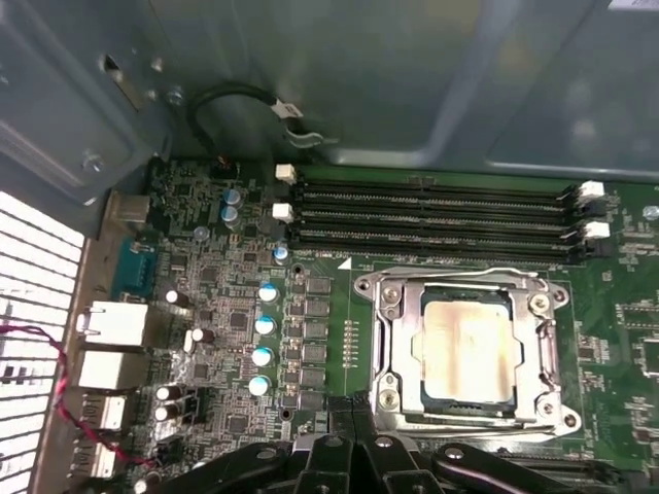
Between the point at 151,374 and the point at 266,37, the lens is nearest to the point at 266,37.
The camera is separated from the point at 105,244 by 18 centimetres.
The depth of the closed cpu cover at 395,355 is 18 centimetres.
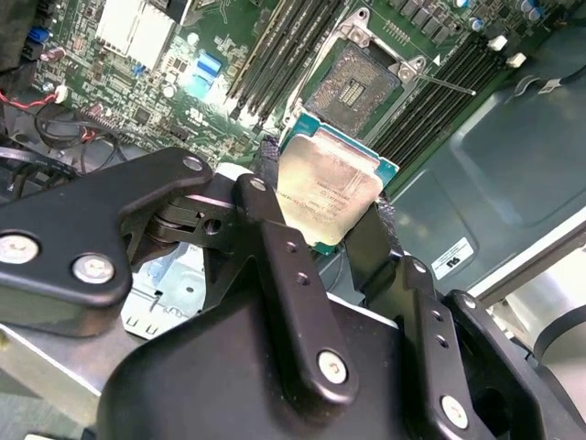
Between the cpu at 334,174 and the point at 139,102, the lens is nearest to the cpu at 334,174.
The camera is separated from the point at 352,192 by 15 centimetres.
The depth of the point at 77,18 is 26 centimetres.
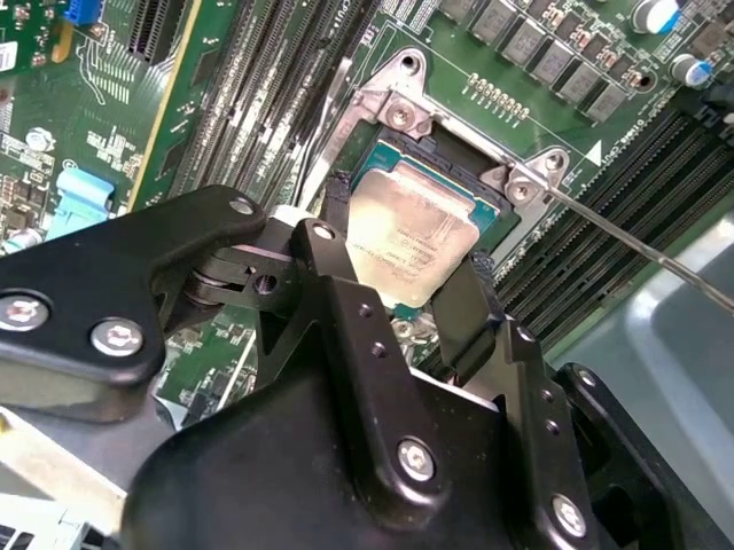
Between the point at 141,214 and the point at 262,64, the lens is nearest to the point at 141,214.
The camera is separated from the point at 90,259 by 7 centimetres.
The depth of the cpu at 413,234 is 14 centimetres.
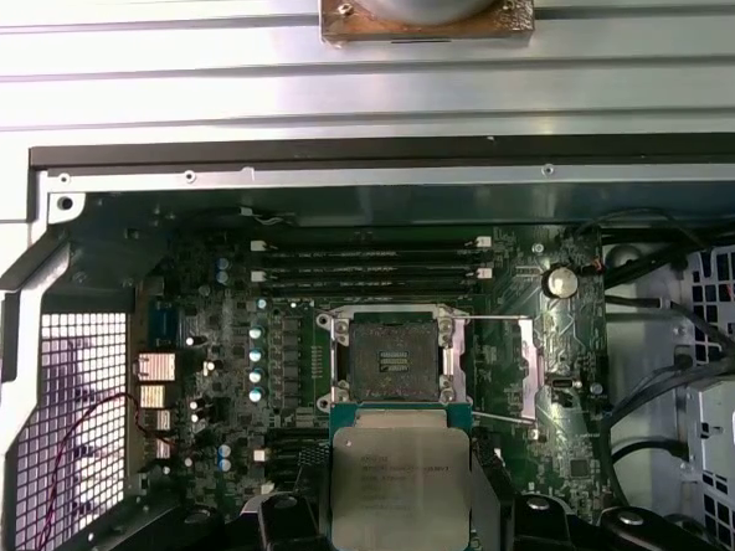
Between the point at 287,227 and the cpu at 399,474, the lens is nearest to the cpu at 399,474.
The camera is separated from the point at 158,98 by 37 centimetres.
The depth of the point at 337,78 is 36 centimetres.
